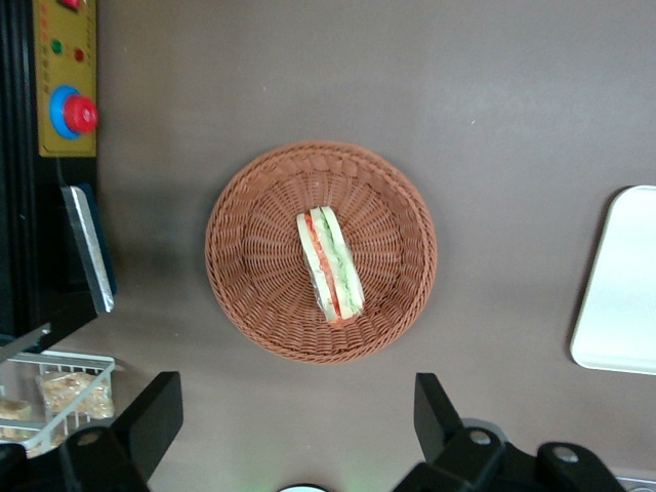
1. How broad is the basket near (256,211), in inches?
I'd put it at 11.5 in.
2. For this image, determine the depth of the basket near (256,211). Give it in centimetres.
I'd say 53.4 cm.
